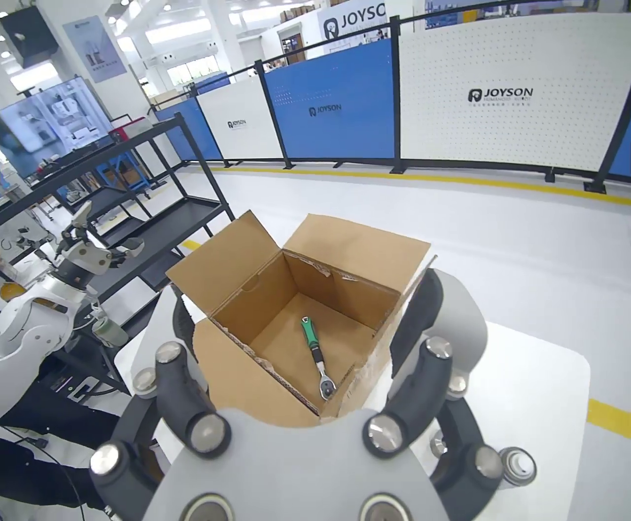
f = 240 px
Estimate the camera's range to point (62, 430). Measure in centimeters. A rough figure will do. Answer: Point (62, 430) sits about 78 centimeters away.
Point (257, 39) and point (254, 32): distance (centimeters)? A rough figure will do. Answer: Close to 17 centimeters.
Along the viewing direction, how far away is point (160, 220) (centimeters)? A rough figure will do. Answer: Somewhere near 108 centimeters.
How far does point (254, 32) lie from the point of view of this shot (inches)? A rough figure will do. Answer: Roughly 134 inches from the viewpoint.
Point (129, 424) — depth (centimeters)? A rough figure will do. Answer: Point (129, 424) sits about 8 centimeters away.
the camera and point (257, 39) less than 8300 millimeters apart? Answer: yes
